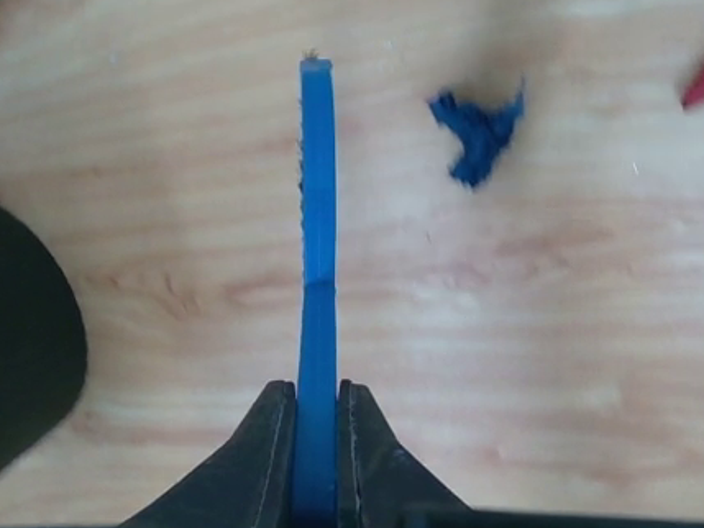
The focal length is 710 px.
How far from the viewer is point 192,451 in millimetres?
453

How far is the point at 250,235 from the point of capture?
393 mm

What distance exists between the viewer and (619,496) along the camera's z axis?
36.3 centimetres

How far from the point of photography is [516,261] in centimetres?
34.8

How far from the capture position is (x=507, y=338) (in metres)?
0.360

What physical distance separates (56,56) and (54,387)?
0.202m

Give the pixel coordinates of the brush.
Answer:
(315, 232)

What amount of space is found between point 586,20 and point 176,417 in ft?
1.068

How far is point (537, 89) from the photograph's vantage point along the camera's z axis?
323 mm

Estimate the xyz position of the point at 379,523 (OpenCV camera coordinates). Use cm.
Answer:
(0.3, 2.7, 7.1)

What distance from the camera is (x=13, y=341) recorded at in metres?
0.394

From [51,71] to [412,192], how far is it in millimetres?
225

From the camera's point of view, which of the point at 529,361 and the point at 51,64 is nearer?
the point at 529,361

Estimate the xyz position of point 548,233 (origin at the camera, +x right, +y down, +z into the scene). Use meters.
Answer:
(0.093, -0.014, 0.339)

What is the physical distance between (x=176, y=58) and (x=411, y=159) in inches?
5.46

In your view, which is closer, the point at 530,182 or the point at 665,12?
the point at 665,12

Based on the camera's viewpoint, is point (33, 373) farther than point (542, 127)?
Yes

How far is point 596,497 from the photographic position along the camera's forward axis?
1.206 feet
